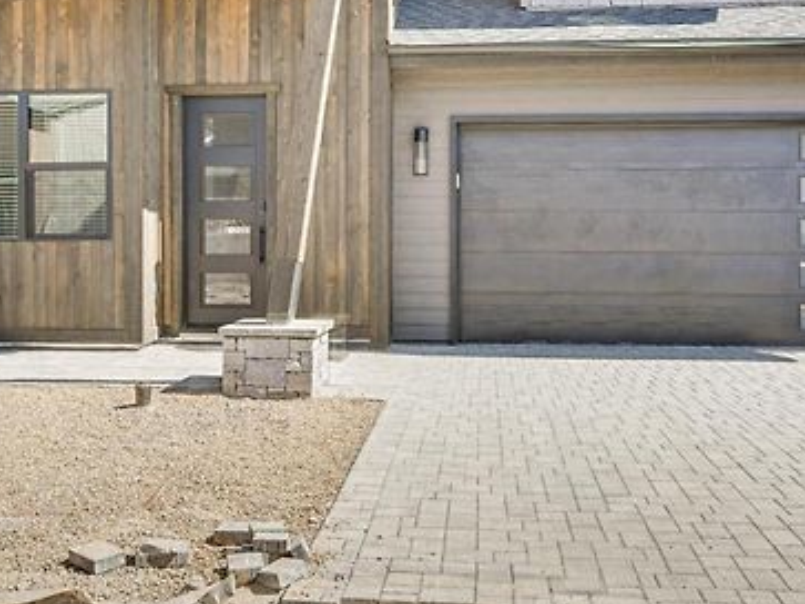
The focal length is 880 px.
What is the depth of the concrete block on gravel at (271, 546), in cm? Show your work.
Opposite edges: (251, 543), (290, 544)
Physical span ~ 14.7 cm
Span in the image = sqrt((290 - 251)**2 + (544 - 543)**2) = 39 px
Distance from the camera = focal length * physical span / span in the image = 880 * 14.7 / 39 = 331.7 cm
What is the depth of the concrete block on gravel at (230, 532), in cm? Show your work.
Opposite edges: (208, 537), (251, 537)
Physical span ~ 16.9 cm
Span in the image = 251 - 208 = 43 px
Distance from the camera = focal length * physical span / span in the image = 880 * 16.9 / 43 = 345.9 cm
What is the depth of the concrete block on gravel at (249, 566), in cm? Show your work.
Opposite edges: (226, 564), (267, 564)
Physical span ~ 14.8 cm
Span in the image = 267 - 226 = 41 px
Distance from the camera = focal length * physical span / span in the image = 880 * 14.8 / 41 = 317.7 cm
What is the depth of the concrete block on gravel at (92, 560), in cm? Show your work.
Opposite edges: (69, 565), (124, 552)
Physical span ~ 20.6 cm
Span in the image = sqrt((124 - 69)**2 + (565 - 552)**2) = 57 px
Distance from the camera = focal length * physical span / span in the image = 880 * 20.6 / 57 = 318.0 cm
